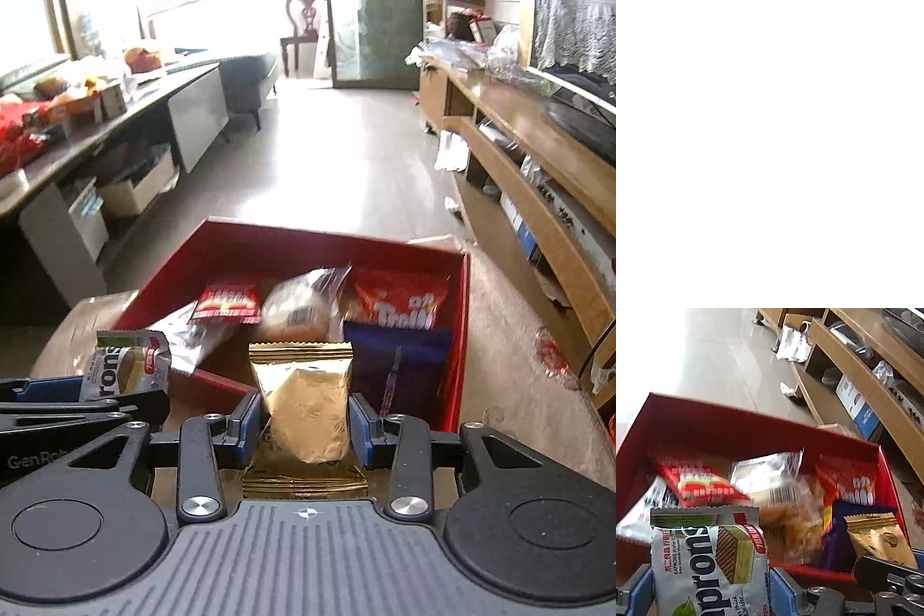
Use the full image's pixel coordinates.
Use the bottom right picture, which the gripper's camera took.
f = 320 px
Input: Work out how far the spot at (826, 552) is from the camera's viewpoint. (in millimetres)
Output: Relative to the camera, the spot at (826, 552) sits at a depth of 270mm.
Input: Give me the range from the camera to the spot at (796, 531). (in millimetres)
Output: Along the camera's viewing axis, the spot at (796, 531) is 302mm out.
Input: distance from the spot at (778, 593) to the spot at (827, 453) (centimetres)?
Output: Between the spot at (778, 593) and the spot at (827, 453), the distance is 26.4cm.
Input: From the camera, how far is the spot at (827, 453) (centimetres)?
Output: The distance between the lens and the spot at (827, 453) is 37.0cm.
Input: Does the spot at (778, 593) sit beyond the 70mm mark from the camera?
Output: Yes
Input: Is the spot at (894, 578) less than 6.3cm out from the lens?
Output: No
